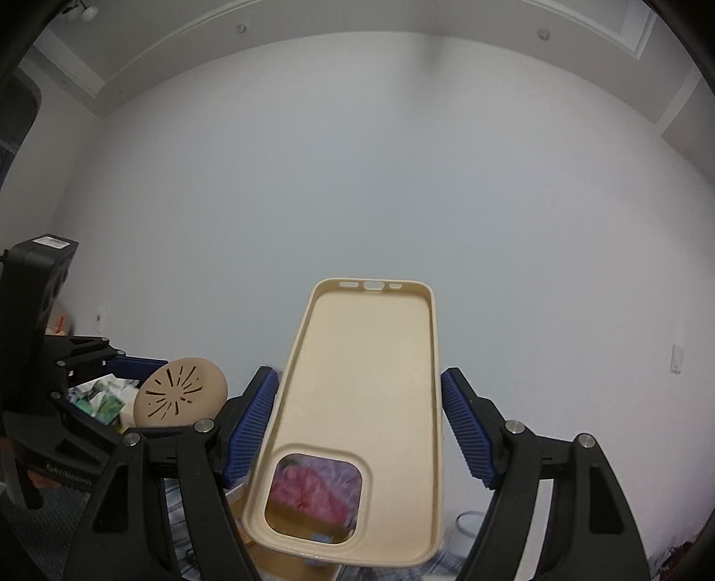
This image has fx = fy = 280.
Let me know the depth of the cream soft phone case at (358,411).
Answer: 111 mm
